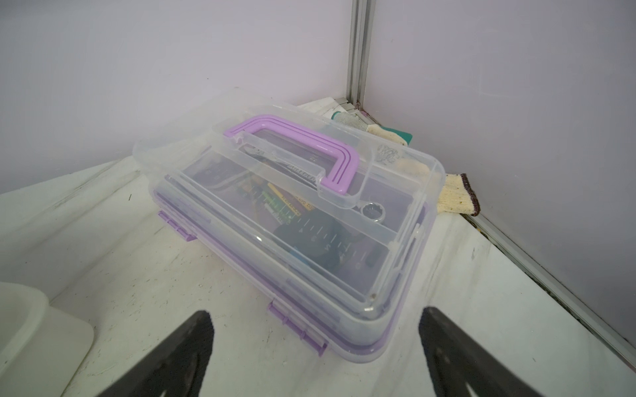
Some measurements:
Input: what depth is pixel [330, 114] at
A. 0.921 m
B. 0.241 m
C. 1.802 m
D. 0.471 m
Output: D
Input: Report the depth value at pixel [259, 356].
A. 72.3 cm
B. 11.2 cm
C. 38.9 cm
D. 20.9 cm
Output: D
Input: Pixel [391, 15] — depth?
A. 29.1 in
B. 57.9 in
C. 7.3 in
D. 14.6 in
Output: D
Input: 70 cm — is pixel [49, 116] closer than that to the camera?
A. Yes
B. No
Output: A
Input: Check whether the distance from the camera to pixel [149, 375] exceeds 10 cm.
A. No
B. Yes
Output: A
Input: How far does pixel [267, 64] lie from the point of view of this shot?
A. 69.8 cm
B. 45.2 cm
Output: B
